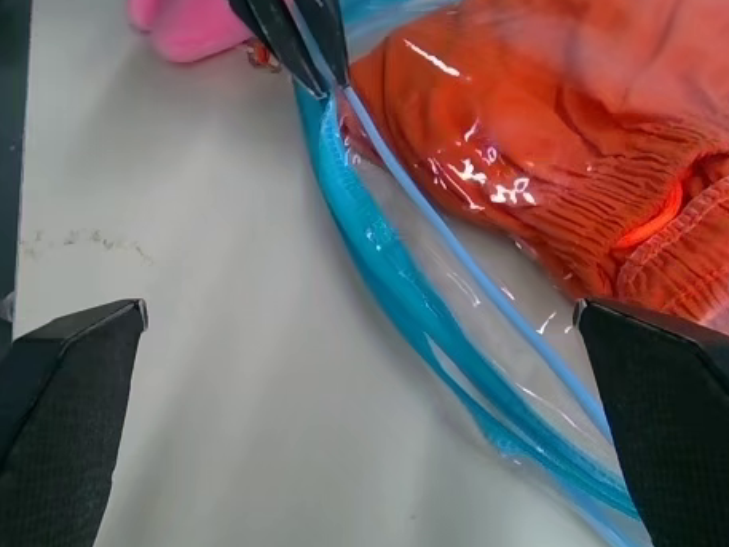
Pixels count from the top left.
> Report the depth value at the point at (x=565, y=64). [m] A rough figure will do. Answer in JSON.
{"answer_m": 0.23}
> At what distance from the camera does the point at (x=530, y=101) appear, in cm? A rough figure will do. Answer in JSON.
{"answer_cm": 22}
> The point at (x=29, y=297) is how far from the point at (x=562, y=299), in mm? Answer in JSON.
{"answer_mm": 196}
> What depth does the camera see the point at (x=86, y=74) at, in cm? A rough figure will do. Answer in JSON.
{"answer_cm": 31}
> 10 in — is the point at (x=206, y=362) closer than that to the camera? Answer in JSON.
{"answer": true}
